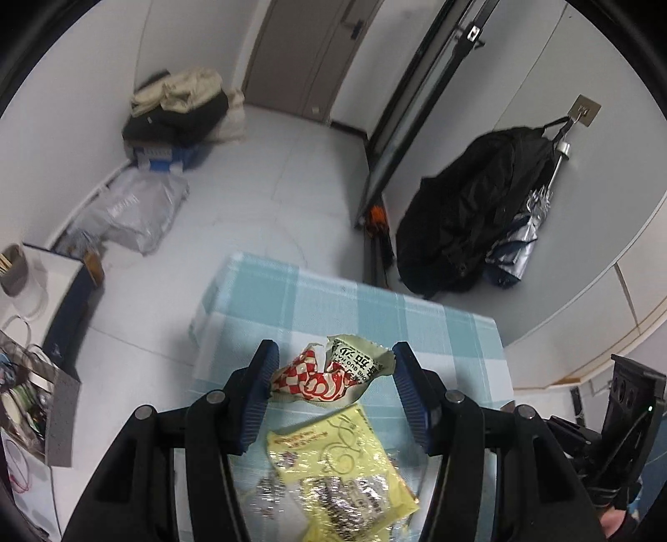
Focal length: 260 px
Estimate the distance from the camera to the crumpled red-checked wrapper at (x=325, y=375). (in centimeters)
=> 9.8 cm.
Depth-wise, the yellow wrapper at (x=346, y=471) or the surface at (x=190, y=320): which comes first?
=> The yellow wrapper at (x=346, y=471).
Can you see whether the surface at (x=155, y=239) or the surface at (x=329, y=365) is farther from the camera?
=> The surface at (x=155, y=239).
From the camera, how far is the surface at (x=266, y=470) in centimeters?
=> 16.8 cm.
